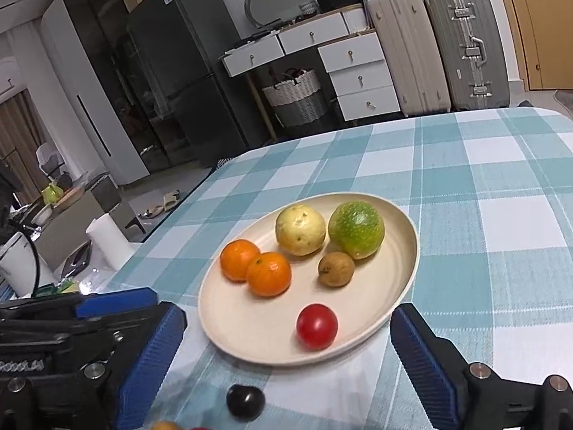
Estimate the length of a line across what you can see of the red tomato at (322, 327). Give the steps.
Physical size: about 2.9 cm
Opposite edges: (295, 327), (338, 327)
Size in pixels = 338 - 295 = 43 px
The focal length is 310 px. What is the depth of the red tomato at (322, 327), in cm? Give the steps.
Distance = focal length * physical size / size in pixels = 310 * 2.9 / 43 = 20.9 cm
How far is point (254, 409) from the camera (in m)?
0.171
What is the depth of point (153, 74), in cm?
196.0
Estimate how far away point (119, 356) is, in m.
0.075
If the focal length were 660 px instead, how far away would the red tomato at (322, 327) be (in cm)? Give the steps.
Distance = focal length * physical size / size in pixels = 660 * 2.9 / 43 = 44.5 cm
